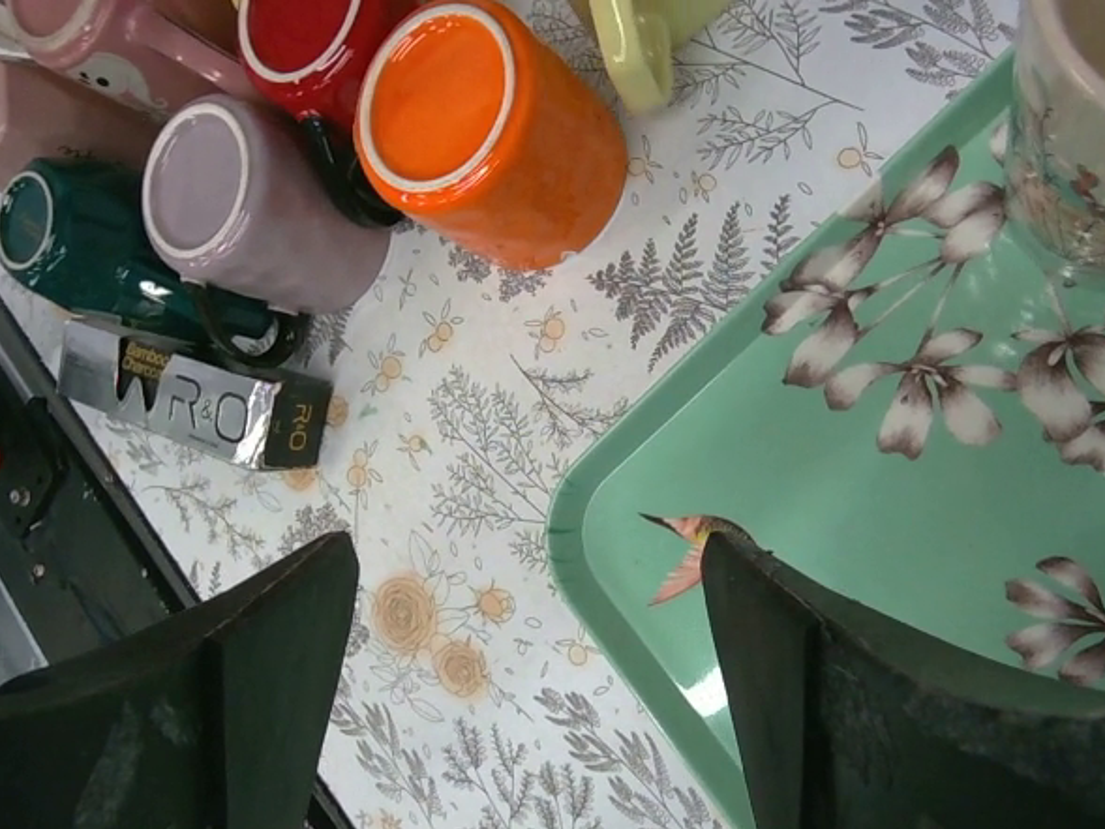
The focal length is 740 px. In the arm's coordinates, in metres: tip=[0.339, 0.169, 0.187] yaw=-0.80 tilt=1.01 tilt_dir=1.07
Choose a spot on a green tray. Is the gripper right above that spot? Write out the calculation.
Green tray: pixel (826, 488)
Spot straight below the gripper: (714, 530)
Error right in the image ~ 0.044 m
Error up in the image ~ 0.015 m
Image right, in the arm's axes = (cos(yaw), sin(yaw)) = (cos(-0.80), sin(-0.80)) = (0.697, -0.717)
Image up, in the arm's axes = (-sin(yaw), cos(yaw)) = (0.717, 0.697)
Move = error right * image right + error up * image up = 0.044 * (0.697, -0.717) + 0.015 * (0.717, 0.697) = (0.041, -0.021) m
New position = tip + move = (0.339, 0.169) + (0.041, -0.021) = (0.380, 0.148) m
Length of the move = sqrt(0.041**2 + (-0.021)**2) = 0.046 m
Lined up (within 0.02 m)? 0.046 >= 0.02, so no
